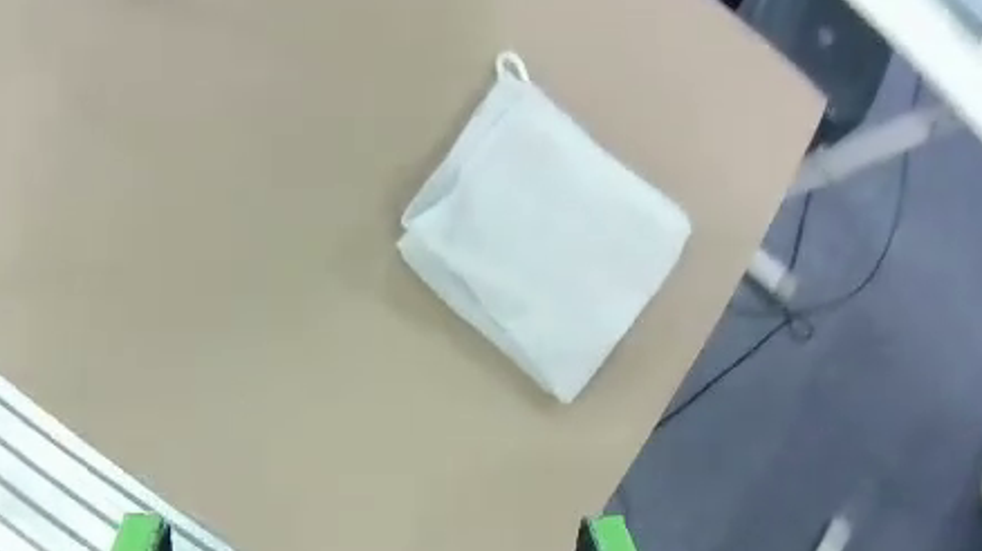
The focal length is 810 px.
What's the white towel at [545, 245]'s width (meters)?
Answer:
The real-world width of the white towel at [545, 245] is close to 0.183 metres.
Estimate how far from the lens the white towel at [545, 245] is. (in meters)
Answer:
The image puts the white towel at [545, 245] at a depth of 0.593 metres.
